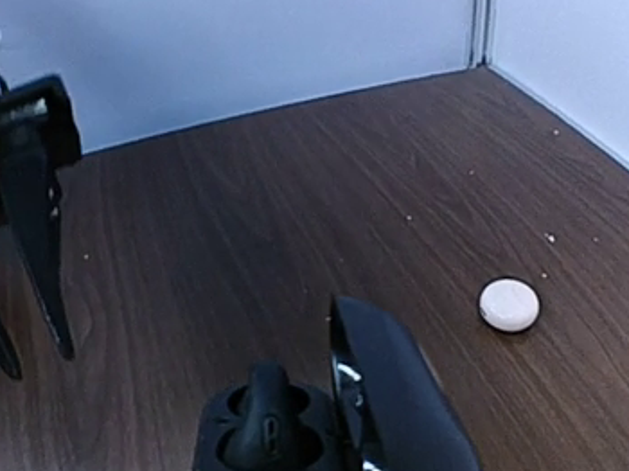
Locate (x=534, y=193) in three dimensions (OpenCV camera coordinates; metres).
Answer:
(0.234, -0.044, 0.621)

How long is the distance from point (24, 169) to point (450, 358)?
35.1 centimetres

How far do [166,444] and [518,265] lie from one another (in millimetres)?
340

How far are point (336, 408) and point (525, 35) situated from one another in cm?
83.6

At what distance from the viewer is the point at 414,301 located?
1.667ft

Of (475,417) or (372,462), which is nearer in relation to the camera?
(372,462)

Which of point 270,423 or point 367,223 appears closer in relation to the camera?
point 270,423

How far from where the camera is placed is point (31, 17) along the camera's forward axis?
639mm

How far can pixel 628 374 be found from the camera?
435mm

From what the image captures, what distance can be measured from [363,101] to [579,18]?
0.998 ft

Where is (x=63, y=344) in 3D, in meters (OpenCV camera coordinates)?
(-0.095, 0.042, 0.217)

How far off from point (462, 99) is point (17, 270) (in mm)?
586

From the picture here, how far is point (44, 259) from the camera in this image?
205mm

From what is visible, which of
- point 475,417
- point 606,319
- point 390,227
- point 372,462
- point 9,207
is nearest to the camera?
point 372,462

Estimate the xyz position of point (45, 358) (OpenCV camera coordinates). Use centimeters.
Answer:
(-22.0, 10.2, 46.1)

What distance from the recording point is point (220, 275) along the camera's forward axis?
53.7 cm

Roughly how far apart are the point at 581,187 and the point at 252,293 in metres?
0.378

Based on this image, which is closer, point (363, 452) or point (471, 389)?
point (363, 452)

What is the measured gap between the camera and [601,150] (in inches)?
26.95

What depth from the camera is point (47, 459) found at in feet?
1.273

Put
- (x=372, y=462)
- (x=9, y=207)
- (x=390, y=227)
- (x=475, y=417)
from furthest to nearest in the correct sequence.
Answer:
(x=390, y=227), (x=475, y=417), (x=9, y=207), (x=372, y=462)

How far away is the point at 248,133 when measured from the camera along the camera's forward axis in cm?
72.8

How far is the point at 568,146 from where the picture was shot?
27.23 inches
